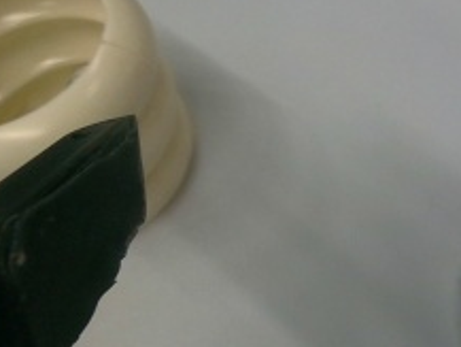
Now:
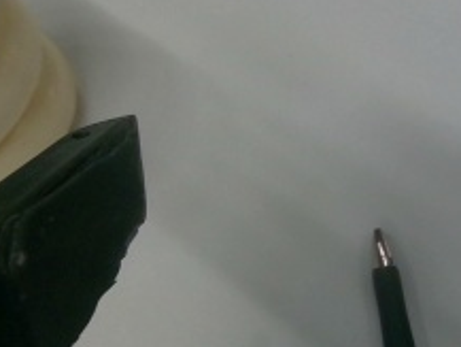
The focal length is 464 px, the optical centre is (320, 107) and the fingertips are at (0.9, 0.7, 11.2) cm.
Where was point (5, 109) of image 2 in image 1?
[151, 152]
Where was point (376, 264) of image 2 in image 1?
out of view
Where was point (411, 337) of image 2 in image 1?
out of view
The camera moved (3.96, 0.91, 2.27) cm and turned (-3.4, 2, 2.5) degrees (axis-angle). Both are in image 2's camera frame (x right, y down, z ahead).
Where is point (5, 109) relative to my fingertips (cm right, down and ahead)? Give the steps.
Match in image 1: (151, 152)
Lens distortion: small
With the camera's turn undone = (151, 152) rotated by (3.4, -2, -2.5) degrees = (135, 132)
Parallax in x = 135 - 5 = 130 px
Pixels from centre = 135 - 320 = -185 px
Depth = (focal length * move right - pixels from centre * move ahead) / parallax = (464 * 3.96 - (-185) * 2.27) / 130 = (1837.44 - (-419.95)) / 130 = 2257.39 / 130 = 17.4 cm
Right of the camera = (x - centre x) * depth / focal length = (5 - 320) * 17.4 / 464 = -11.8 cm
Down from the camera = (y - centre y) * depth / focal length = (109 - 107) * 17.4 / 464 = 0.1 cm
Offset = (right, down, depth) - fingertips = (-11.8, 0.1, 17.4) - (0.9, 0.7, 11.2) = (-12.7, -0.6, 6.2) cm
Would the fingertips close on that exact spot? no
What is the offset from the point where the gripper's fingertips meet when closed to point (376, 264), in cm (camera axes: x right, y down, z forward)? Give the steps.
Match in image 1: out of view, so can't triangulate
Depth: about 19.2 cm
Right of the camera = (x - centre x) * depth / focal length = (376 - 320) * 19.2 / 464 = 2.3 cm
Down from the camera = (y - centre y) * depth / focal length = (264 - 107) * 19.2 / 464 = 6.5 cm
Offset = (right, down, depth) - fingertips = (2.3, 6.5, 19.2) - (0.9, 0.7, 11.2) = (1.4, 5.8, 8.0) cm
Would the fingertips close on that exact spot? no
